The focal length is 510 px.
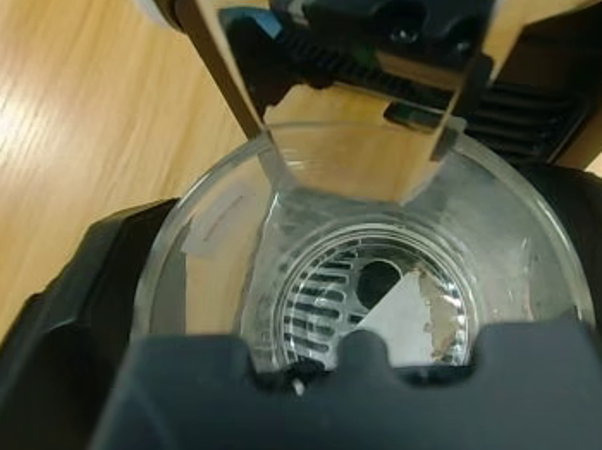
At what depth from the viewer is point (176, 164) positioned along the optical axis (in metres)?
0.221

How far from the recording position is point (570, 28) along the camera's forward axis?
6.9cm

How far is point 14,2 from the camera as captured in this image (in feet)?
0.854

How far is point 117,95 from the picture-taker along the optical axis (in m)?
0.235

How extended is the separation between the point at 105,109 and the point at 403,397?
21.7 cm

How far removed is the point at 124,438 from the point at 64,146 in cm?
20.4

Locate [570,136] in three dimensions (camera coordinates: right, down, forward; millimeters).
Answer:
(51, -17, 93)

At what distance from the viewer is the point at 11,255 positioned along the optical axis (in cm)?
21.8

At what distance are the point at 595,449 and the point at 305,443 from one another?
0.027 metres

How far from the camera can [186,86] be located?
0.232 metres

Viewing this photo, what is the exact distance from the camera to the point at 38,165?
0.754ft

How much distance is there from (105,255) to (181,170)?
0.126 meters

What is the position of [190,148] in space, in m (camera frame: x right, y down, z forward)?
(-0.047, -0.032, 0.222)

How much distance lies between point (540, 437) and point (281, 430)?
0.025m

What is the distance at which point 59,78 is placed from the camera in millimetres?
243

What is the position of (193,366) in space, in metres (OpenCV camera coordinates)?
(-0.012, 0.016, 0.058)

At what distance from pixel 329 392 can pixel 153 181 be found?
180 mm

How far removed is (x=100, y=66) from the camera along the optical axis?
0.793ft
